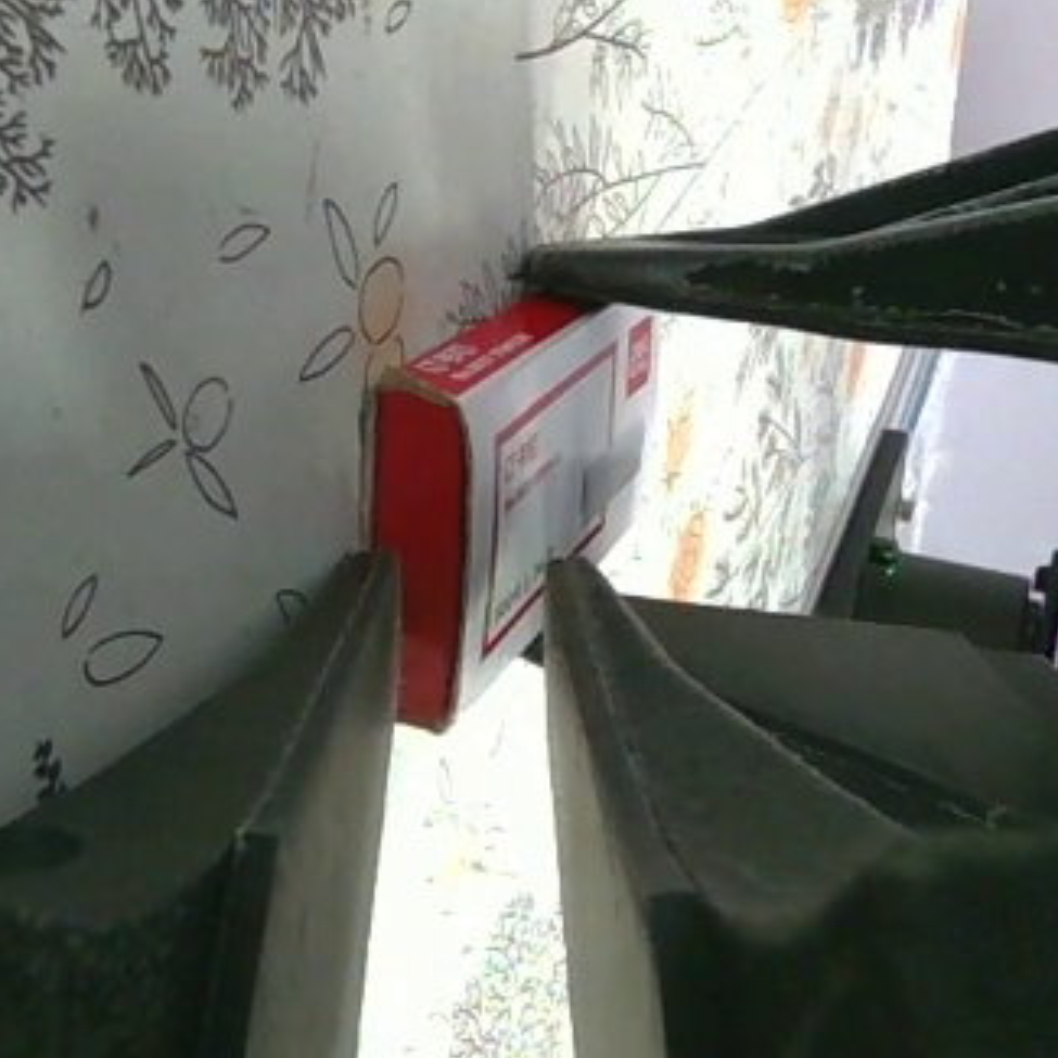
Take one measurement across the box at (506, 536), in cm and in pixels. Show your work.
Actual span ≈ 4.4 cm
Endpoints: (500, 669), (517, 304)
Span in pixels = √((517 - 500)² + (669 - 304)²) = 365 px
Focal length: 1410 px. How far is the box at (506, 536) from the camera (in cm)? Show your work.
Depth = focal length · actual span / span in pixels = 1410 · 4.4 / 365 = 17.0 cm
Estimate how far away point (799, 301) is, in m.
0.149
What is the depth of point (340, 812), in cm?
10.9
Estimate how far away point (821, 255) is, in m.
0.148
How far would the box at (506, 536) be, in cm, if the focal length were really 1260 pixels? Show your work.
Depth = focal length · actual span / span in pixels = 1260 · 4.4 / 365 = 15.2 cm
